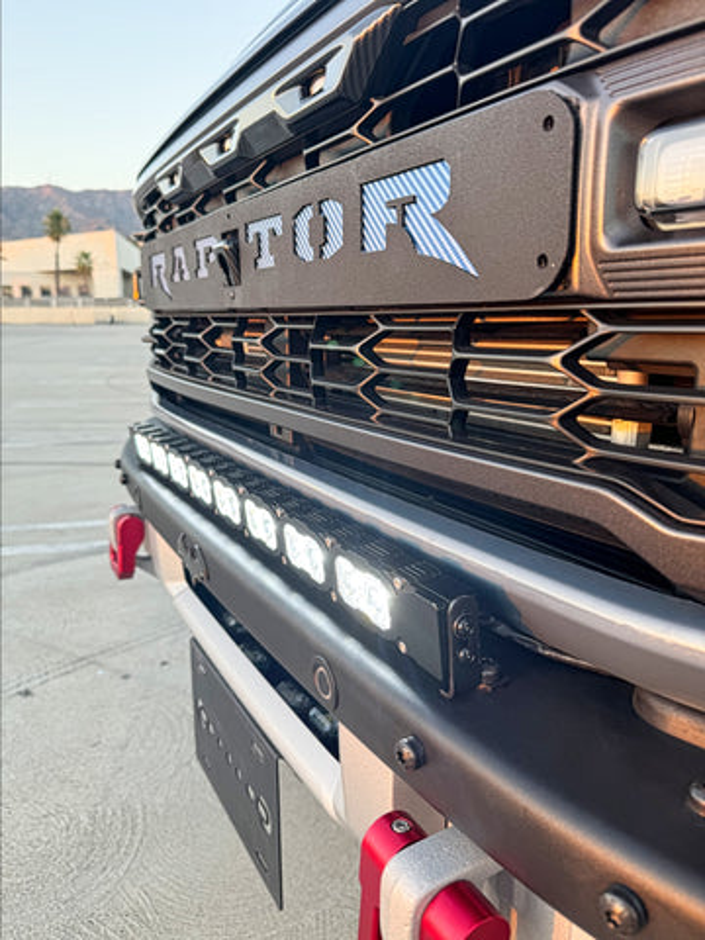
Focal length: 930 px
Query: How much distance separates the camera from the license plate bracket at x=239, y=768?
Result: ~104.4 cm.
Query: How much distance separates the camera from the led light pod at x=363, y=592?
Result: ~76.8 cm.
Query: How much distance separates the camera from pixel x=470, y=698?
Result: ~69.9 cm.
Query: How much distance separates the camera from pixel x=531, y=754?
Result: ~64.3 cm.
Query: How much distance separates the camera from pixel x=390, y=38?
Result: ~72.4 cm.
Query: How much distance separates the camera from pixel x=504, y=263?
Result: ~65.1 cm.
